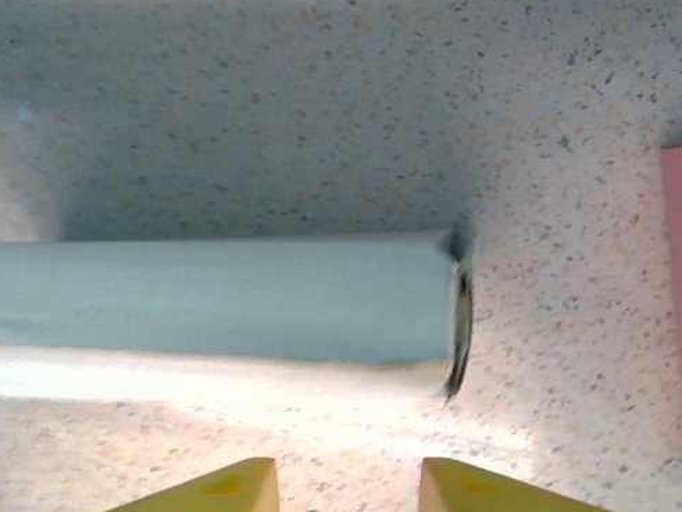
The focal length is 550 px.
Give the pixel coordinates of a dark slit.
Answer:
[461,322]

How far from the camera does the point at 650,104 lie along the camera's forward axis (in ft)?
0.694

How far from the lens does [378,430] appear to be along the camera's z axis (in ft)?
0.838

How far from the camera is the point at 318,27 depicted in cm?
23.4

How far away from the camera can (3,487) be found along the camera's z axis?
31.2 cm

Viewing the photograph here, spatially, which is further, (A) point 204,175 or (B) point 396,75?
(A) point 204,175

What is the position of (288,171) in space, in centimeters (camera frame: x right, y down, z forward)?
(-2.4, -3.8, 24.6)

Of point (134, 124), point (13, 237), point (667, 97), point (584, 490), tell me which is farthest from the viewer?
point (13, 237)

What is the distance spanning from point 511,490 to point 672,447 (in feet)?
0.656

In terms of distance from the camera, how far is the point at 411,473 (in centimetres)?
25.5

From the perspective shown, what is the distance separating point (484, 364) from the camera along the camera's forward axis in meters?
0.240

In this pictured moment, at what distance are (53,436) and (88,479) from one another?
0.031 m

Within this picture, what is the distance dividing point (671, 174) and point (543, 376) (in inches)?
3.78

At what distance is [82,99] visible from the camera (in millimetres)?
263

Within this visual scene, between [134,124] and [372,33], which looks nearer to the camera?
[372,33]

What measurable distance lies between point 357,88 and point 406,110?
23 millimetres

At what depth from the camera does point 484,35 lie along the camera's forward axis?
0.221 meters

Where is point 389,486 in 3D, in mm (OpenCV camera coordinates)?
(24, 112, 259)
